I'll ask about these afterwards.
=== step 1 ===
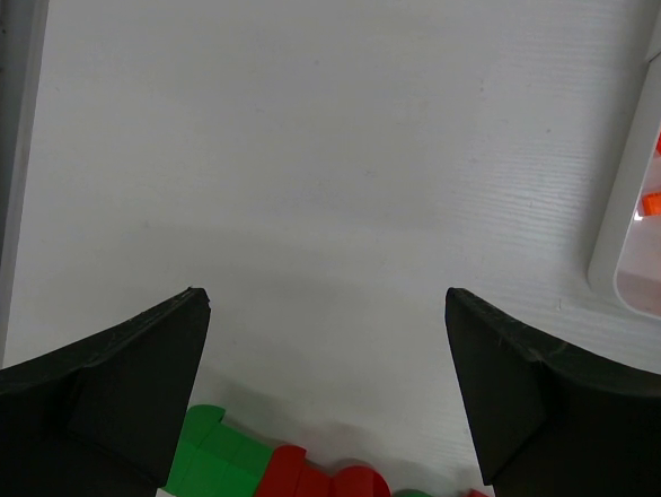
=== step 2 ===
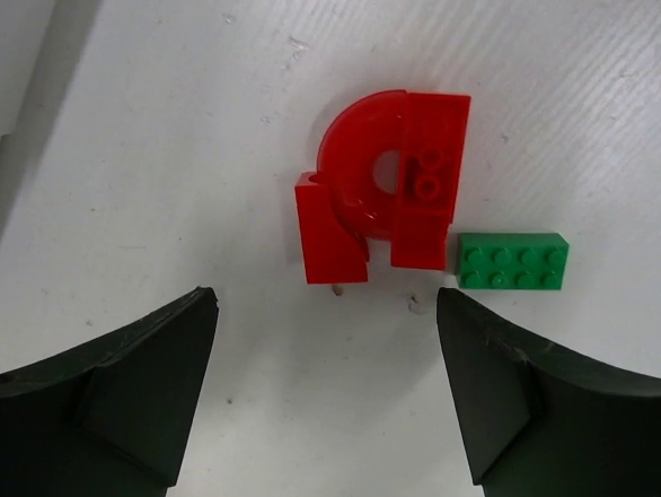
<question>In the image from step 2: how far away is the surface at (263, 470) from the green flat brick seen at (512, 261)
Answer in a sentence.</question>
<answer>The 3D distance between the green flat brick seen at (512, 261) and the surface at (263, 470) comes to 14.2 centimetres.</answer>
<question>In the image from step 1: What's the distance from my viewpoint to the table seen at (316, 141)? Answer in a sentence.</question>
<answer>The z-distance from the camera to the table seen at (316, 141) is 27.5 centimetres.</answer>
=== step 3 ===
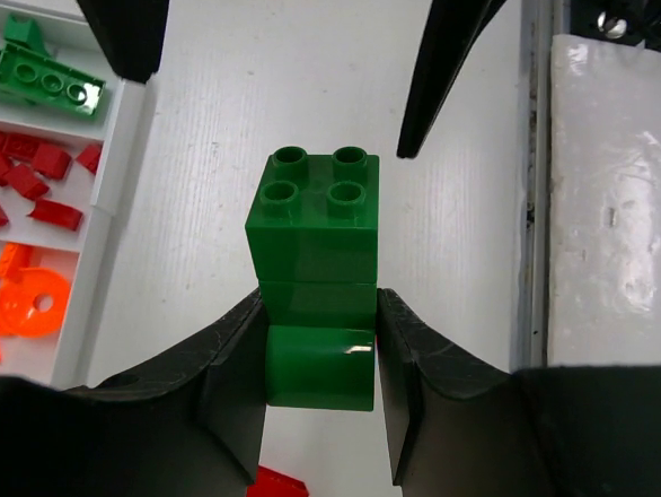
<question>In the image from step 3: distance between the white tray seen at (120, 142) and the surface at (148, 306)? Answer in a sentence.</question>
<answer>distance from the white tray seen at (120, 142) to the surface at (148, 306) is roughly 12.1 centimetres</answer>
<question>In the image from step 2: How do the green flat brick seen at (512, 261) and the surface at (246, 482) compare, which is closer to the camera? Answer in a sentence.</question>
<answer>Of the two, the green flat brick seen at (512, 261) and the surface at (246, 482), the one nearest the camera is the green flat brick seen at (512, 261).</answer>
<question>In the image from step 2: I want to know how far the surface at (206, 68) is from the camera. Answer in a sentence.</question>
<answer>From where the picture was taken, the surface at (206, 68) is about 12.9 centimetres away.</answer>
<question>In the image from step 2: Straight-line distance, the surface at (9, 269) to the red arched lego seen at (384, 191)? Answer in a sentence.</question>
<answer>The distance separating the surface at (9, 269) and the red arched lego seen at (384, 191) is roughly 14.1 centimetres.</answer>
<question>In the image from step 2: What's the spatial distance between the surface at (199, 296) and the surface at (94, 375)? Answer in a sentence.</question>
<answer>The distance from the surface at (199, 296) to the surface at (94, 375) is 5.7 centimetres.</answer>
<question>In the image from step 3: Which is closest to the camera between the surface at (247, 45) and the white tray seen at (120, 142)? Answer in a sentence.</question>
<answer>Checking the surface at (247, 45) against the white tray seen at (120, 142), the one with less depth is the white tray seen at (120, 142).</answer>
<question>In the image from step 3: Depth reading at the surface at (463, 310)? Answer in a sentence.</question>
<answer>From the lens, the surface at (463, 310) is about 36.0 centimetres away.</answer>
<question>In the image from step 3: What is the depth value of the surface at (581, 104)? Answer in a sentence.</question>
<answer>As far as I can tell, the surface at (581, 104) is 39.8 centimetres from the camera.</answer>
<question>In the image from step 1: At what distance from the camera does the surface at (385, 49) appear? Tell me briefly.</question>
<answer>The depth of the surface at (385, 49) is 26.5 centimetres.</answer>
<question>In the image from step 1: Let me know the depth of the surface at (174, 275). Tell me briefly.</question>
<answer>The scene depth at the surface at (174, 275) is 29.7 centimetres.</answer>
